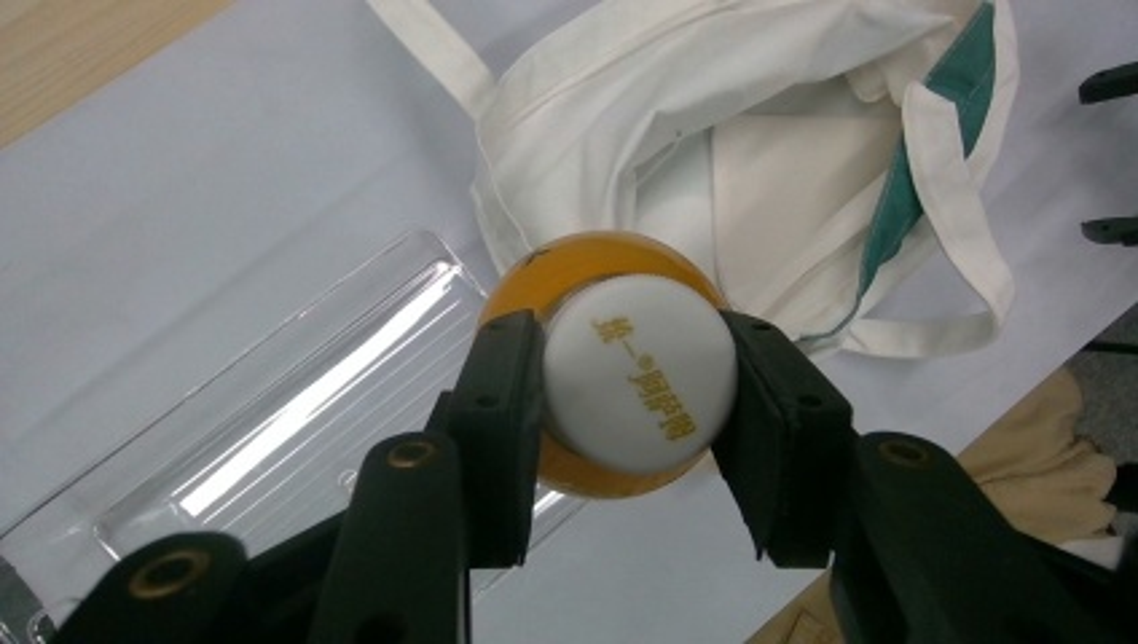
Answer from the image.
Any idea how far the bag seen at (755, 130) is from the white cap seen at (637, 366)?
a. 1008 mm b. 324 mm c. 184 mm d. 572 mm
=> b
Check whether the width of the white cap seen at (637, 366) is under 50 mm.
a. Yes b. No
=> a
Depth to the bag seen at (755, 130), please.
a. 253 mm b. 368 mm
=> b
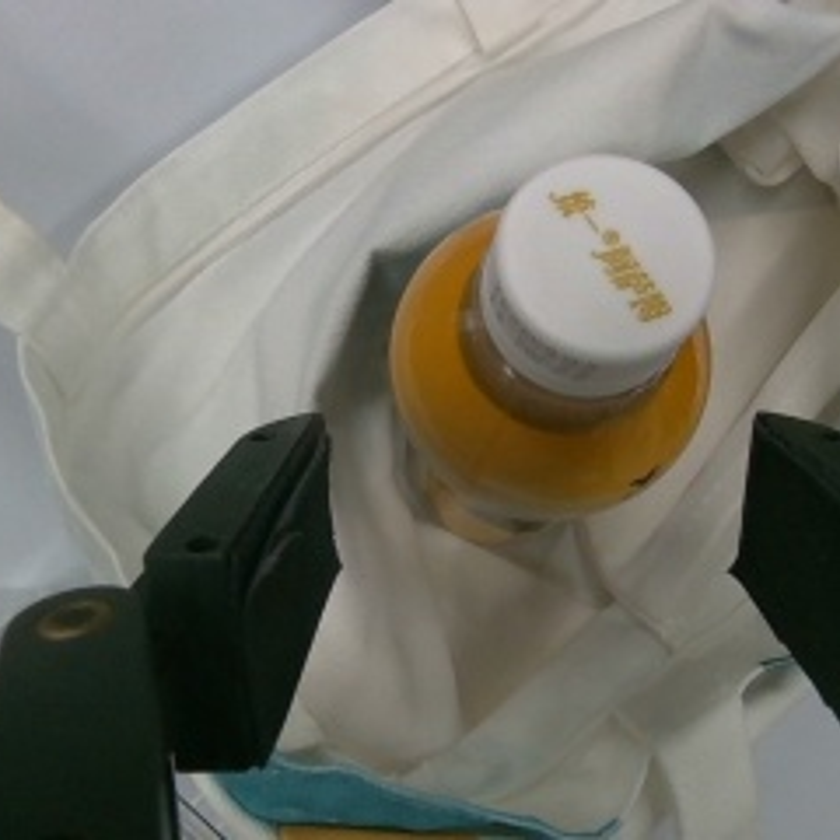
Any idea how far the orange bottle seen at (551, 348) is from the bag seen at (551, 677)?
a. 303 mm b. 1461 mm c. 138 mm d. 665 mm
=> c
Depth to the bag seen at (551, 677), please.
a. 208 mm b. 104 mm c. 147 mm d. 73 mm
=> a
